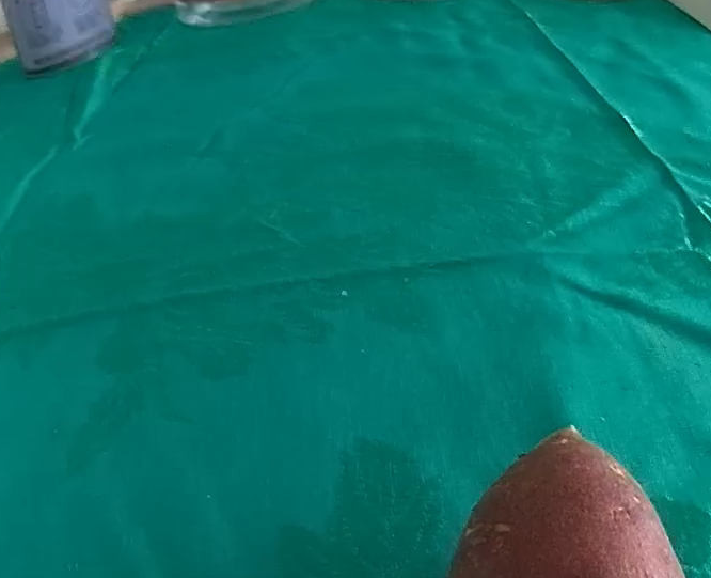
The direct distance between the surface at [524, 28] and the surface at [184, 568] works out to 12 in.
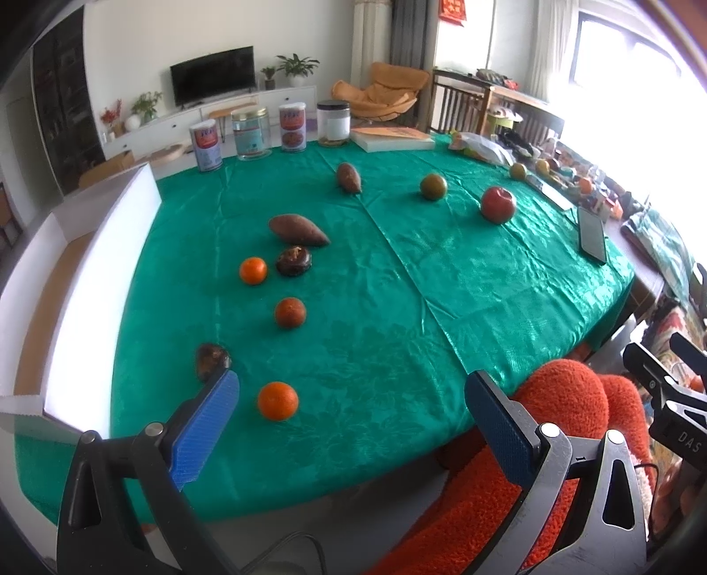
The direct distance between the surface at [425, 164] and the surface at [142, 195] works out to 24 in.
